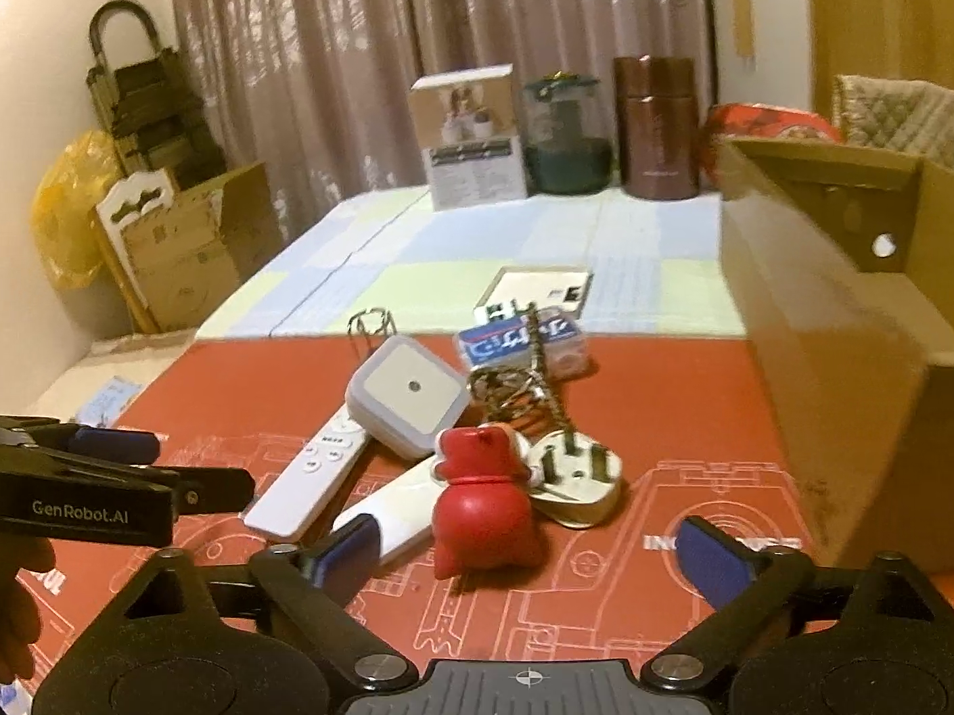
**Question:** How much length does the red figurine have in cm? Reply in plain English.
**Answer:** 6.4 cm or so.

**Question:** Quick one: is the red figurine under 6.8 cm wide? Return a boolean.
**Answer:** true

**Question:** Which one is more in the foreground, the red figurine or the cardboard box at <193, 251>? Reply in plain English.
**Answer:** It looks like the red figurine is nearer.

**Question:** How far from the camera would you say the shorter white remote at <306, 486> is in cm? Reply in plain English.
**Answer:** 26.4 cm.

